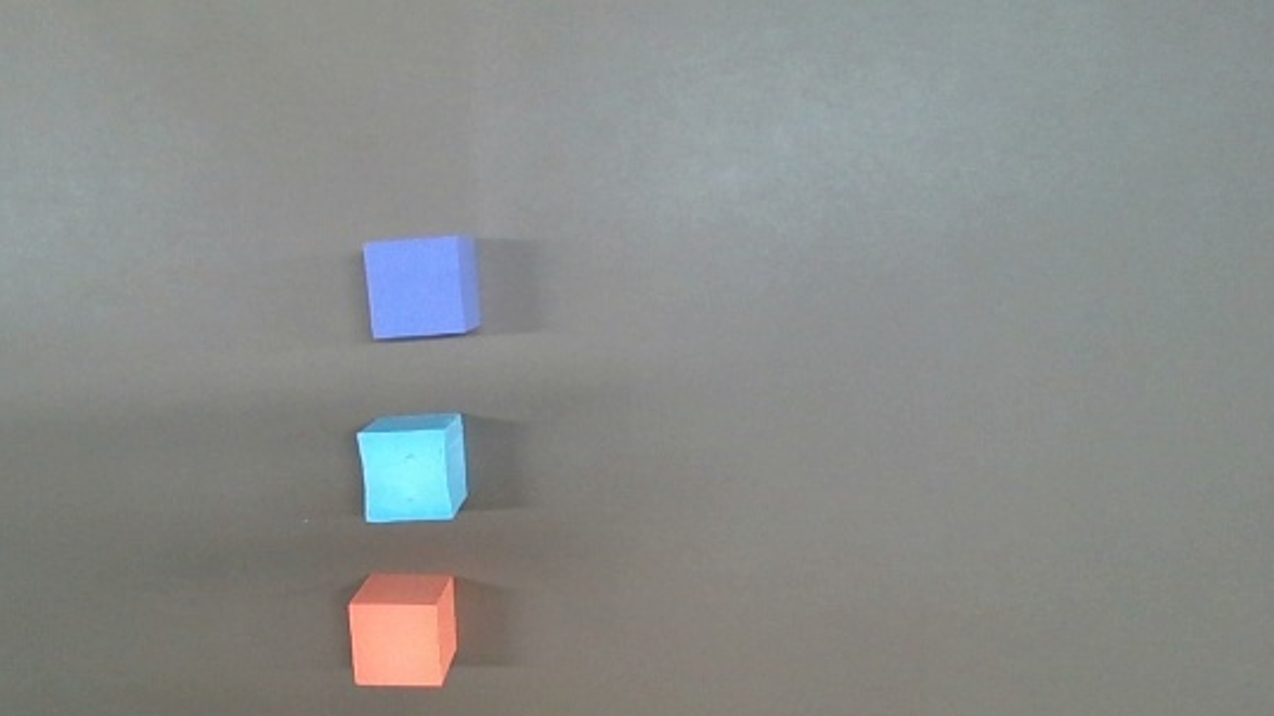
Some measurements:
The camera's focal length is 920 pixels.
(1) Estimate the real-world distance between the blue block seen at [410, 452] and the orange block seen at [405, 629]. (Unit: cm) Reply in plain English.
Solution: Roughly 12.4 cm.
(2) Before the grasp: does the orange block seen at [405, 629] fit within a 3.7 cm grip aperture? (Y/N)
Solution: N
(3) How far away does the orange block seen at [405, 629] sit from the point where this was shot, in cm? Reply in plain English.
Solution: It's 62.1 cm away.
